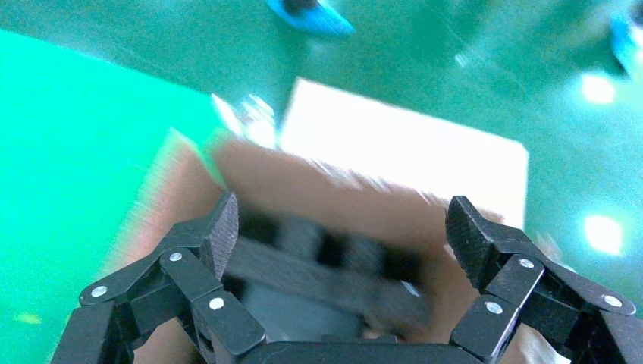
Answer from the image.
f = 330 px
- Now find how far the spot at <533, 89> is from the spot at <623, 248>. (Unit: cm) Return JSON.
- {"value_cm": 27.6}
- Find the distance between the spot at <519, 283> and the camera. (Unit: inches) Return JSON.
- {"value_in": 3.6}
